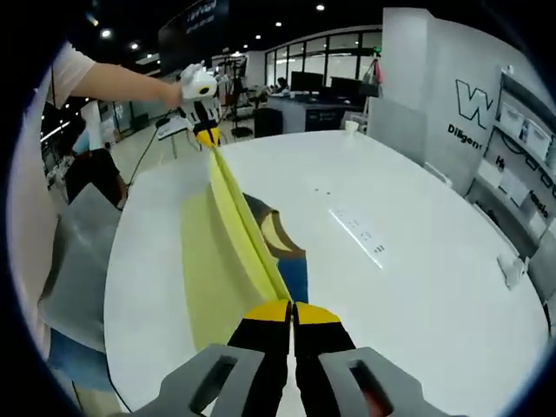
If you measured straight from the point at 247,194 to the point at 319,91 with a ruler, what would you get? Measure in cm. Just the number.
285.3
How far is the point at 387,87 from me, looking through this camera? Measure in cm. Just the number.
171.2
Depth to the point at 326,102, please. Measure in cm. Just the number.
198.7
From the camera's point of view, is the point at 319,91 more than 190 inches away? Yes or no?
No.
